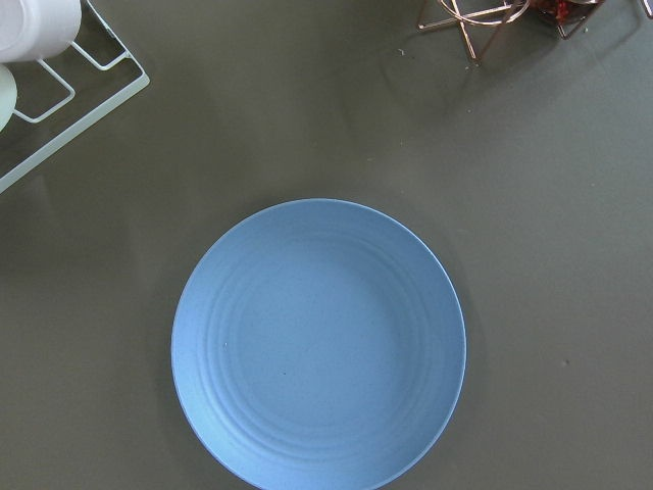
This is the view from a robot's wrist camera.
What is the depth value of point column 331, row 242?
15.7 inches from the camera.

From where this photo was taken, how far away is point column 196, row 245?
It's 15.7 inches away.

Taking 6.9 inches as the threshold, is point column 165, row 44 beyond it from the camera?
Yes.

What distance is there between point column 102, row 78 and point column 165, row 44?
I get 2.5 inches.

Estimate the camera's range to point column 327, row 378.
Maybe 15.2 inches.

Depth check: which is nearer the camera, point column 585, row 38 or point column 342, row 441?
Point column 342, row 441 is closer.

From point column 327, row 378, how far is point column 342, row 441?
Estimated: 2.0 inches.

